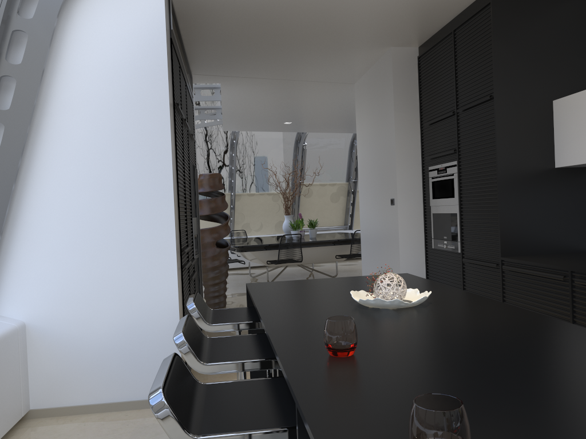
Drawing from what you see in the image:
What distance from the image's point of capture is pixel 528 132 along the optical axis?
152 inches

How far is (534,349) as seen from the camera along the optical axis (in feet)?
4.68

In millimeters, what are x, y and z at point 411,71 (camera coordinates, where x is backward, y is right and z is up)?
(-5207, 1218, 1518)

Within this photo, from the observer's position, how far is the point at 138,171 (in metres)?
3.37

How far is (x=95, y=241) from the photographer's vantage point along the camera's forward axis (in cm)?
334

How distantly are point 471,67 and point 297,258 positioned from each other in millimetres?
5242

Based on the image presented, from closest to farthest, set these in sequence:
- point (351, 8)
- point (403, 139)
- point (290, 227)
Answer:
point (351, 8) → point (403, 139) → point (290, 227)

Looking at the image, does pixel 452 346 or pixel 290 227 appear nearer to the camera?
pixel 452 346

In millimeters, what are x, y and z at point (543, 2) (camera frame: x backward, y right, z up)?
(-3873, 1915, 1662)

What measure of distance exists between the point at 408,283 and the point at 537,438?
6.13ft

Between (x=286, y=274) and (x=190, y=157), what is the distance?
17.9 ft

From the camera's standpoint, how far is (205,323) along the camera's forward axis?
2.45 meters

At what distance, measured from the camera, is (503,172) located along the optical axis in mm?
3837

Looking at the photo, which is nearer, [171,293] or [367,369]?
[367,369]

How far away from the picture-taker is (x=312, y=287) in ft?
8.97

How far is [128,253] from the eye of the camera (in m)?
3.36

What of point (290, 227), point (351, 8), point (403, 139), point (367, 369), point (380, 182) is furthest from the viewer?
point (290, 227)

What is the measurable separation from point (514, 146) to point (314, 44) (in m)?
2.19

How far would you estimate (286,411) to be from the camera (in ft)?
4.43

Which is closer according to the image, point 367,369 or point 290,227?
point 367,369

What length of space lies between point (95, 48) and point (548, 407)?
329 cm

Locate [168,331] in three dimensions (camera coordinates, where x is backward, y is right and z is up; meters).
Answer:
(-3.40, -0.83, -0.75)

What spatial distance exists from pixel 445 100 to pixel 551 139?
107 centimetres
